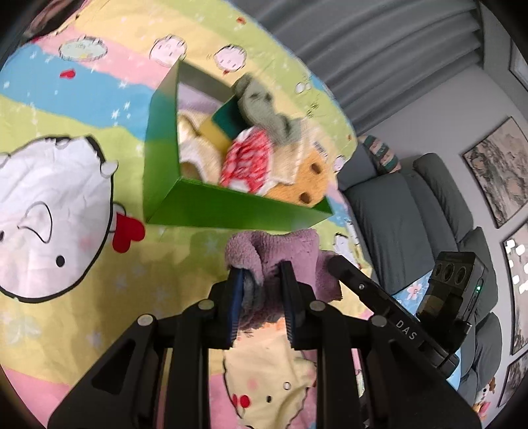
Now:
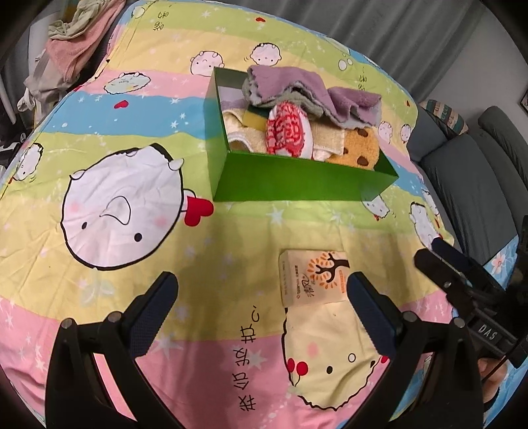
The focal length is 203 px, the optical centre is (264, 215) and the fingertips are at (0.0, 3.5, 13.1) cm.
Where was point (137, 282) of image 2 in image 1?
[63, 321]
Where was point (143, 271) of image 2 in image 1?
[69, 306]
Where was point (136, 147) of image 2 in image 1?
[69, 134]
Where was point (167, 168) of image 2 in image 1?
[97, 172]
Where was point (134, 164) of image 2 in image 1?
[61, 159]
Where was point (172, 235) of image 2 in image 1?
[99, 262]
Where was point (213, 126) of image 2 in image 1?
[160, 128]
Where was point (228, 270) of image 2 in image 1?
[161, 308]
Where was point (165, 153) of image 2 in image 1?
[98, 151]
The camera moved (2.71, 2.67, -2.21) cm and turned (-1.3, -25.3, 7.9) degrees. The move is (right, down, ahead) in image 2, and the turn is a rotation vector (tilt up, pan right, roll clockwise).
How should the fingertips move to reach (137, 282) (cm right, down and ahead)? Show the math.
Match in image 1: (63, 321)
Lens distortion: too large to triangulate
Depth ≈ 14.0 cm
Right of the camera ≈ -10.7 cm
Down from the camera ≈ 5.7 cm
Offset = (right, down, depth) - fingertips = (-10.7, 5.7, 14.0) - (0.0, 3.5, 13.1) = (-10.7, 2.2, 0.9) cm
Would the fingertips close on that exact spot? no
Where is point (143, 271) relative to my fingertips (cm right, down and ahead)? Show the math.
Match in image 1: (69, 306)
Lens distortion: too large to triangulate
Depth ≈ 14.7 cm
Right of the camera ≈ -10.4 cm
Down from the camera ≈ 4.7 cm
Offset = (right, down, depth) - fingertips = (-10.4, 4.7, 14.7) - (0.0, 3.5, 13.1) = (-10.4, 1.2, 1.6) cm
Would the fingertips close on that exact spot? no
